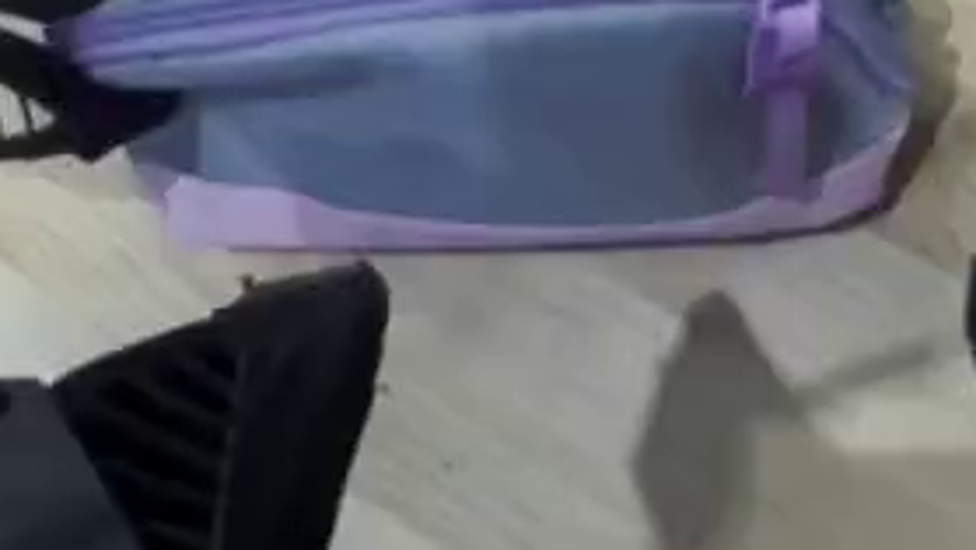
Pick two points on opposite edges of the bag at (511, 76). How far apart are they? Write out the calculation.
Real span: about 18.9 cm
Opposite edges: (118, 84), (908, 68)
Span in the image = sqrt((908 - 118)^2 + (84 - 68)^2) = 790 px
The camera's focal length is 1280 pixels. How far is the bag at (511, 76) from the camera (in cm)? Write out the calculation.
Depth = focal length * real span / span in the image = 1280 * 18.9 / 790 = 30.6 cm
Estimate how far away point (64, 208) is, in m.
0.40
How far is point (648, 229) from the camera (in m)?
0.32
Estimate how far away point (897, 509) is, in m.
0.34
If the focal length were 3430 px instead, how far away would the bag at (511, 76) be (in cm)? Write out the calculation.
Depth = focal length * real span / span in the image = 3430 * 18.9 / 790 = 82.1 cm
